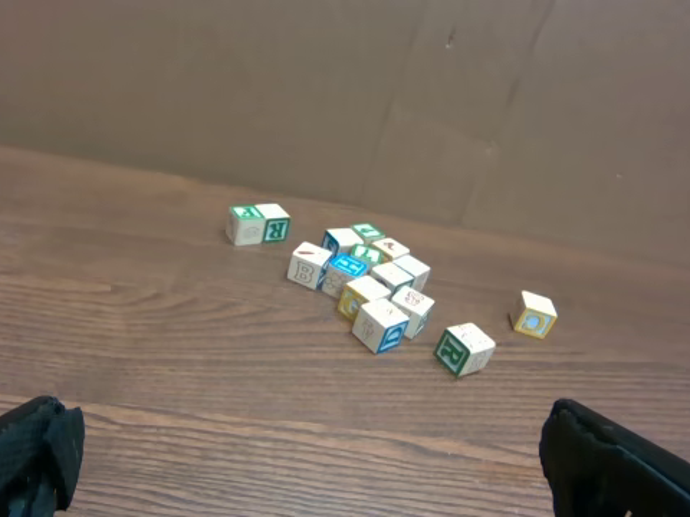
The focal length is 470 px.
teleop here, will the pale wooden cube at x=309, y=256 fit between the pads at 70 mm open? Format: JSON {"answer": true}
